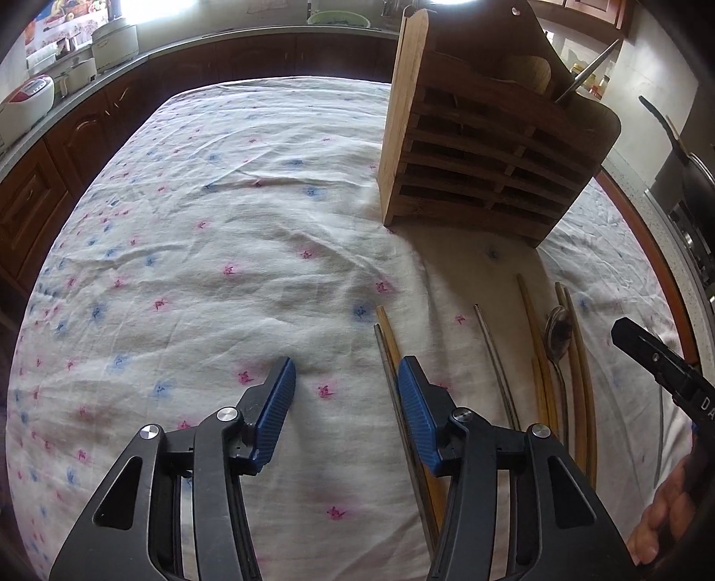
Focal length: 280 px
Which one's nearer, the flowered tablecloth at (223, 223) or the spoon at (557, 335)? Answer in a sentence.
Comparing the flowered tablecloth at (223, 223) and the spoon at (557, 335), the smaller distance from the camera belongs to the spoon.
How distant is the spot at (489, 337) from the flowered tablecloth at (223, 223)? Answer in a sentence.
Taking depth into account, the flowered tablecloth at (223, 223) and the spot at (489, 337) are 18.1 cm apart.
Please tell me the depth of the wooden utensil rack at (486, 148) as seen from the camera. Answer in a sentence.
Measured from the camera, the wooden utensil rack at (486, 148) is 12.4 cm away.
Compared to the spot at (489, 337), how much farther from the lens is the spot at (369, 204)? Answer in a sentence.
Along the depth axis, the spot at (369, 204) lies beyond the spot at (489, 337) by 4.5 cm.
Estimate the real-world distance between the wooden utensil rack at (486, 148) and the spoon at (557, 335). Answer in a sentence.
A straight line from the wooden utensil rack at (486, 148) to the spoon at (557, 335) would be 12.1 cm long.
Find the distance between the spot at (296, 477) and the camera. Answer in a sentence.
The range from the camera to the spot at (296, 477) is 9.9 cm.
